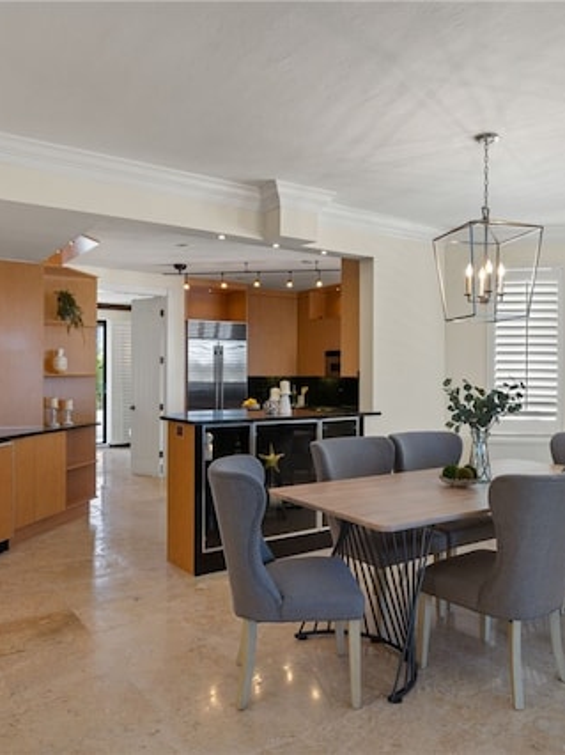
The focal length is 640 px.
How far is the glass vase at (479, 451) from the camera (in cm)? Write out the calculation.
Edges: (478, 427), (482, 482)
Real size ≈ 29.3 cm
Apparent size = sqrt((482 - 478)^2 + (482 - 427)^2) = 55 px
Depth = focal length * real size / apparent size = 640 * 29.3 / 55 = 340.9 cm
